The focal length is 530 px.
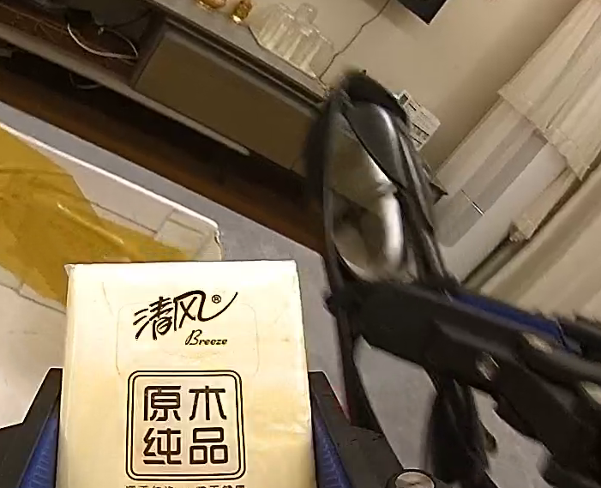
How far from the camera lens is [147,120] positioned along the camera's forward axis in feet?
5.578

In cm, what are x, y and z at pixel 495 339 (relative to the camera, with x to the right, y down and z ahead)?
(4.6, 2.2, 11.6)

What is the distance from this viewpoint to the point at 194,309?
10.8 centimetres

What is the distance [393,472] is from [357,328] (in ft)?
0.187

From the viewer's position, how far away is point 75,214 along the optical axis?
296mm

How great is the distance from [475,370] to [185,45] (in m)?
1.417

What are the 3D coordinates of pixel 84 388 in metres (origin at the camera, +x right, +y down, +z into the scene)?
(-0.041, 0.029, 0.094)

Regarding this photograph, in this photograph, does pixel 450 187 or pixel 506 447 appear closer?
pixel 506 447

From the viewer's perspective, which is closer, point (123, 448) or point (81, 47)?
point (123, 448)

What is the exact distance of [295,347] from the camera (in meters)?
0.109

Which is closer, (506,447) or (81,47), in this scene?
(506,447)

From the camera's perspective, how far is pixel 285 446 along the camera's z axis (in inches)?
3.84

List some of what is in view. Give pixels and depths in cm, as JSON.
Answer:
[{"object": "tissue pack", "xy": [187, 419], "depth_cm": 9.5}]

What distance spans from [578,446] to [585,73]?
201.0cm

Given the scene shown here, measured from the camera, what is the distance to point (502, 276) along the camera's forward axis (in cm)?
210.7

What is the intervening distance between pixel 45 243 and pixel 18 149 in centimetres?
6.9

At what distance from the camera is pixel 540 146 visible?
1.816 meters

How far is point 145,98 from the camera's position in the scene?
1.438m
